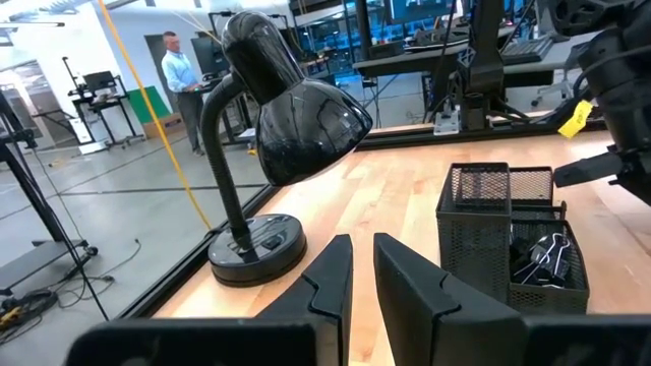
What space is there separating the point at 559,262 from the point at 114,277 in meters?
2.419

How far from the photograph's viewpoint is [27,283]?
2.224 metres

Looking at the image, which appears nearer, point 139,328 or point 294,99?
point 139,328

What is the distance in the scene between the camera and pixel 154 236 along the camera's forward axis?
2.502 metres

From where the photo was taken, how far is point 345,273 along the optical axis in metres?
0.076

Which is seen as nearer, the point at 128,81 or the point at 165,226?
the point at 165,226

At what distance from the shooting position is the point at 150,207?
3.076 meters

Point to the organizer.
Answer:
(514,239)

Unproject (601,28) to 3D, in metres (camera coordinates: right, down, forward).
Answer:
(0.270, -0.156, 0.322)

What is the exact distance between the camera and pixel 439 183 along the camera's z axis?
52.8 centimetres

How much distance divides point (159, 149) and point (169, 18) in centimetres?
210.1

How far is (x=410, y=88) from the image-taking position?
4.172m

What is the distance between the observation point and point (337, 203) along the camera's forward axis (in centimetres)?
53.7

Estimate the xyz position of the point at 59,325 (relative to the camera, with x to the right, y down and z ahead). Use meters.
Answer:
(-1.426, 0.740, 1.729)

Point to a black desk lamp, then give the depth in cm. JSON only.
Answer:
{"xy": [267, 112], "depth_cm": 32.0}

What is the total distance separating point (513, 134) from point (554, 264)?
1.413ft

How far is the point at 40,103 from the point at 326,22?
14.473ft

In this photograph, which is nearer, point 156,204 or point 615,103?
point 615,103

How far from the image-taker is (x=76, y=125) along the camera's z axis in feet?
16.832
